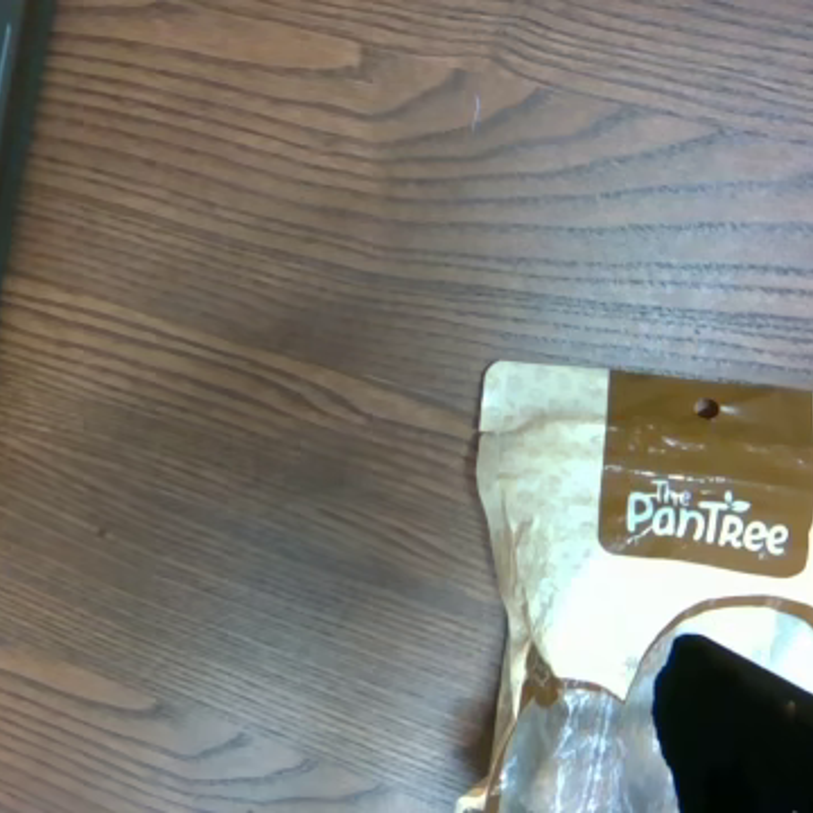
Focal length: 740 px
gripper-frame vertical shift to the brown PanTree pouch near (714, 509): 67mm down.
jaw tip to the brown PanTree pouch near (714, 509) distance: 205mm.
